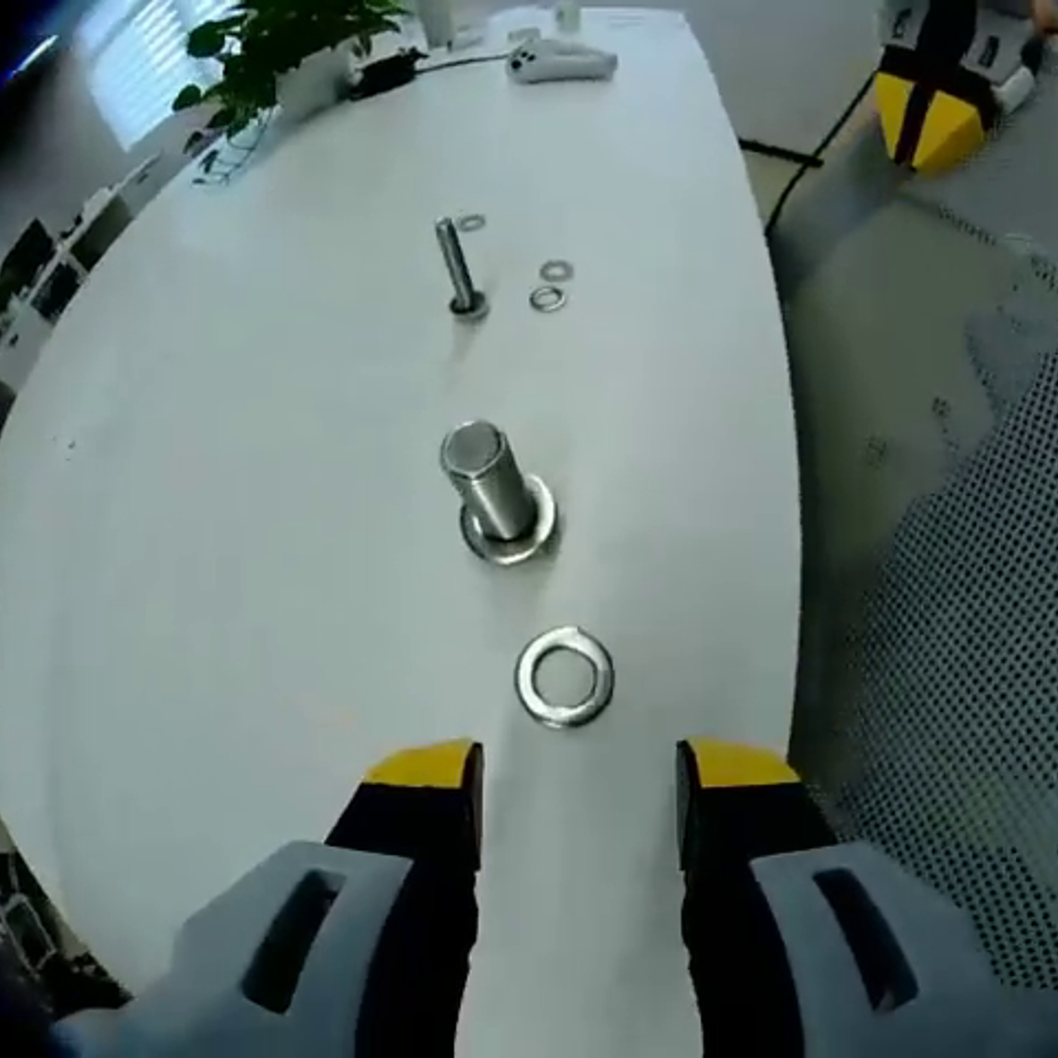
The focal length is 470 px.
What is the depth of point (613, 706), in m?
0.162
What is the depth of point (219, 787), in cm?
15.3
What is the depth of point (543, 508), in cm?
17.9
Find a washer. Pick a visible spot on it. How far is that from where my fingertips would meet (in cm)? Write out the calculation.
Where the fingertips would meet: at (562, 714), depth ≈ 12.4 cm
Washer: at (569, 638), depth ≈ 17.0 cm
Forward = object depth − fingertip depth = 17.0 − 12.4 = 4.6 cm
Right of the fingertips ≈ 0.2 cm
Down from the fingertips ≈ -1.2 cm
Straight-line distance = √(forward² + right² + down²) = √(4.6² + 0.2² + (-1.2)²) = 4.8 cm
